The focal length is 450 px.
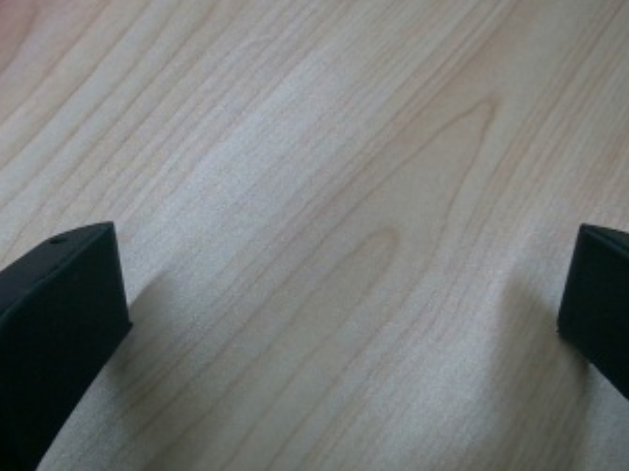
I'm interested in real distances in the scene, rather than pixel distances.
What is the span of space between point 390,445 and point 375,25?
0.113 meters

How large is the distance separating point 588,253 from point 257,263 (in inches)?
2.56

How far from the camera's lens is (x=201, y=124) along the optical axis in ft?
0.385

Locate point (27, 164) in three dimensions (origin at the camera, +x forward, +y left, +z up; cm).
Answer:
(11.2, 7.3, 1.8)

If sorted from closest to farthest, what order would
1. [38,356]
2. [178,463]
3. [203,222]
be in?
[38,356] → [178,463] → [203,222]

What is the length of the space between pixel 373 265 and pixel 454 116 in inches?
1.90

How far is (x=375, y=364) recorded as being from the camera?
0.093 m

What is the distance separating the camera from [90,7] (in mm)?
135

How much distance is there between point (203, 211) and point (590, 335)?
0.273ft

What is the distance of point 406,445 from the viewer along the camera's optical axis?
0.087 m

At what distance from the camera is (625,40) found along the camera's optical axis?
13.2 cm

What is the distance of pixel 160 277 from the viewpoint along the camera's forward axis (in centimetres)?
10.0

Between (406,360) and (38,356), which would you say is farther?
(406,360)

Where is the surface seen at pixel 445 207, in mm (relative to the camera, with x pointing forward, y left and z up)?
(108, -31, 7)

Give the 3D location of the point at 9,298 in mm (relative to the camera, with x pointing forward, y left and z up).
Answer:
(59, 41, -9)

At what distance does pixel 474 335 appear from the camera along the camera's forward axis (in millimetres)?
96

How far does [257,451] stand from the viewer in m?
0.086

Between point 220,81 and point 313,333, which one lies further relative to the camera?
point 220,81

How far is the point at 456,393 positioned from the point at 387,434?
16 mm

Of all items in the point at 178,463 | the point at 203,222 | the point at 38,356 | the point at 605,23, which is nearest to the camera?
the point at 38,356

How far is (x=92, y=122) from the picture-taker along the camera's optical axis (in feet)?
0.385

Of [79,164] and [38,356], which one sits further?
[79,164]

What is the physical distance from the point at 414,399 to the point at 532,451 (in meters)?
0.024
